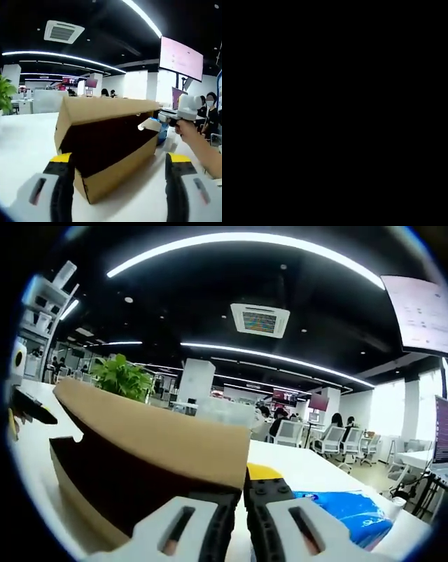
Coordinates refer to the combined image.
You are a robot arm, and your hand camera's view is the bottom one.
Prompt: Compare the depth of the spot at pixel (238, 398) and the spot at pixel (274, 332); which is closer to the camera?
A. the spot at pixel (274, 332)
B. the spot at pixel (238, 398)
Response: A. the spot at pixel (274, 332)

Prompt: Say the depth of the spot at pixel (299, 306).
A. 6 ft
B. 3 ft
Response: A. 6 ft

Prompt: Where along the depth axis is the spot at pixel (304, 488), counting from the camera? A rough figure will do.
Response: 1 ft

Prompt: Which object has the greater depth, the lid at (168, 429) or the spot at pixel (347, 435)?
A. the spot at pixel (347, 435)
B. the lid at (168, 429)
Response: A. the spot at pixel (347, 435)

